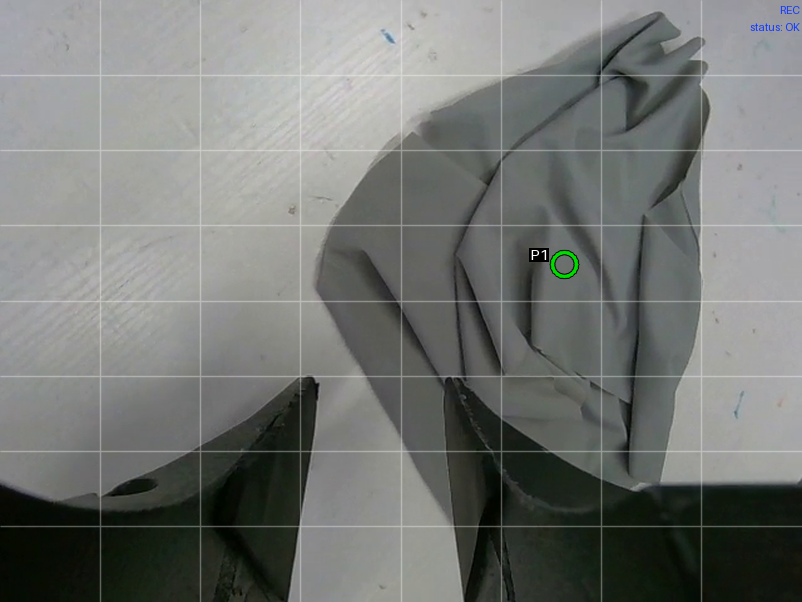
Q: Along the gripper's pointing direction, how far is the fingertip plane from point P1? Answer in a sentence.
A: In the gripper's forward direction, the gap from the tips to point P1 measures 83 mm.
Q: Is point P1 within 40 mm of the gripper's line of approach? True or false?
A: false
